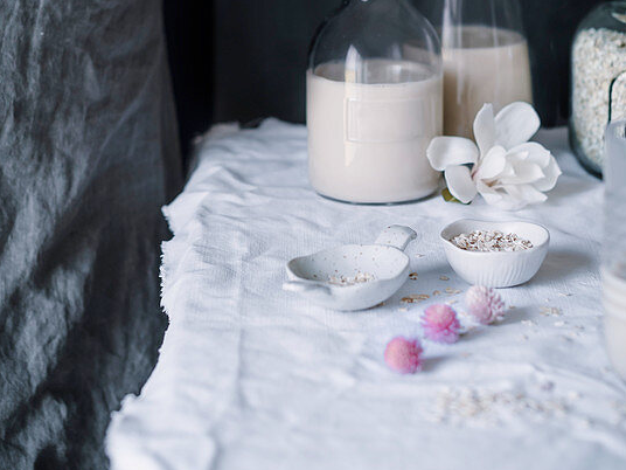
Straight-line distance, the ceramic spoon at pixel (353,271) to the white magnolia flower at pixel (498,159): 16.7 cm.
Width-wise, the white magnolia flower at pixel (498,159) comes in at 8.8 cm.
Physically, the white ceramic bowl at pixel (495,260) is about 6.2 cm in length.
